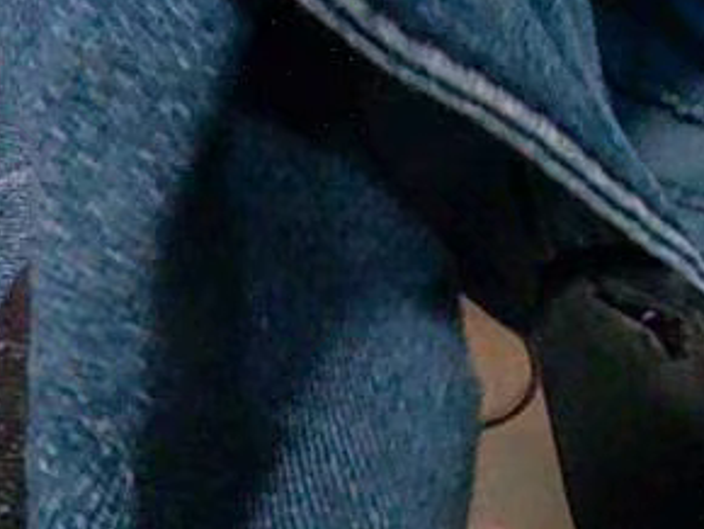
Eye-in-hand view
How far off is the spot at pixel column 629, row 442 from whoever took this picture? Somewhere near 7.8 cm.
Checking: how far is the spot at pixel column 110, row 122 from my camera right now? 6.2 cm from the camera.
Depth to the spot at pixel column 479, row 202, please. It's roughly 9.5 cm from the lens.
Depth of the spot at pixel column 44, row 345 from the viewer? Around 6.0 cm.
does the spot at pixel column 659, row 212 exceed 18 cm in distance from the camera No.
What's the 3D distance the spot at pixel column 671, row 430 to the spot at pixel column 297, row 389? About 3.0 cm.
